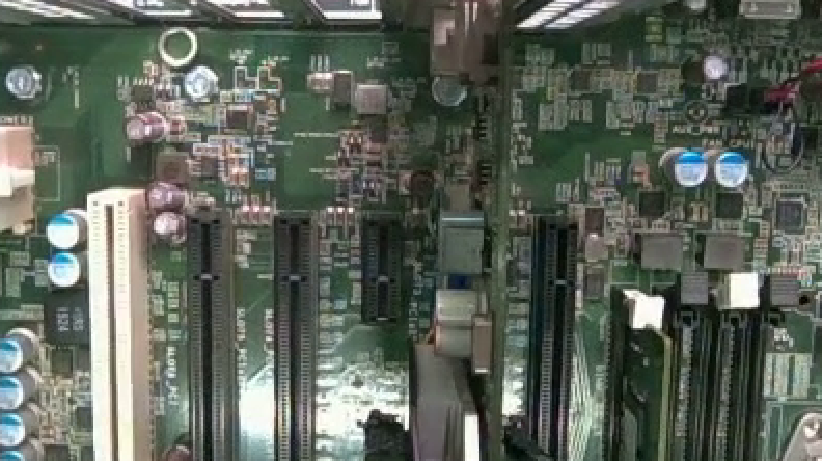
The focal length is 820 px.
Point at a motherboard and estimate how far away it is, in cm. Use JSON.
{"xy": [721, 293], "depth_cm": 18.9}
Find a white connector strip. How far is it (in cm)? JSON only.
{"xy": [115, 210], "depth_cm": 18.4}
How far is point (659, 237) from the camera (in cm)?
19.4
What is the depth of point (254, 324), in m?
0.20
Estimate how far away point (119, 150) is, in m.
0.19
